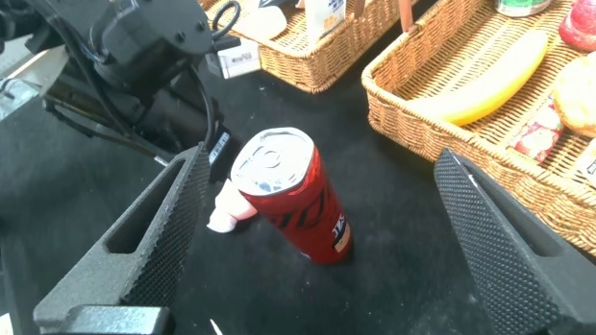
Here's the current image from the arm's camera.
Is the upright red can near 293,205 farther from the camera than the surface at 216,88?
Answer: No
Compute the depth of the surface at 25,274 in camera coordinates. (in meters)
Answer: Around 0.414 meters
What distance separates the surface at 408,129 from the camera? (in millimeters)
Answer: Around 317 millimeters
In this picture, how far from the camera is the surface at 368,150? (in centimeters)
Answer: Around 35.9 centimeters
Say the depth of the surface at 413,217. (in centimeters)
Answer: Around 30.2 centimeters
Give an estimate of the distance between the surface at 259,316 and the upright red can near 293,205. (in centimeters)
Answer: Around 15.2 centimeters
